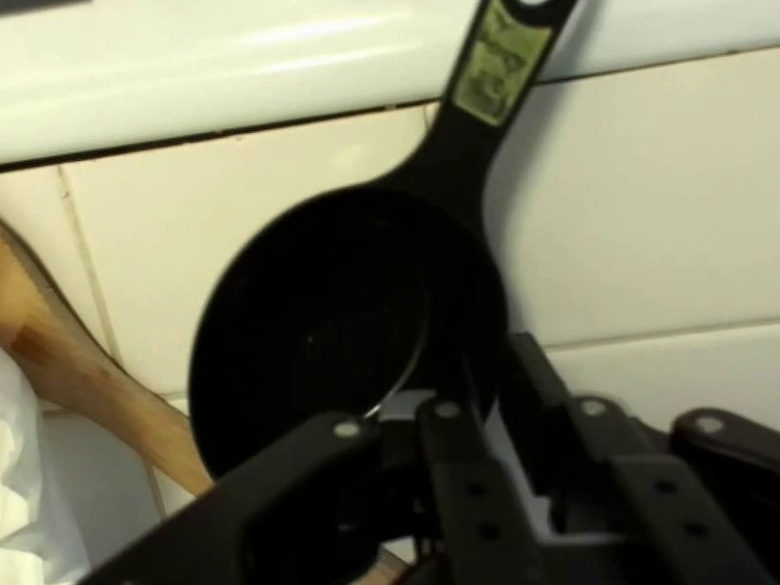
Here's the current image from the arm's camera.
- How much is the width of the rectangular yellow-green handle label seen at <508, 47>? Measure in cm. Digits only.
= 1.6
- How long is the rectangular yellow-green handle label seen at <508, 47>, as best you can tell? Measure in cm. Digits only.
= 2.5
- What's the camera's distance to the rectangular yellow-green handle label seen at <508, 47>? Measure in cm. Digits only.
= 18.2
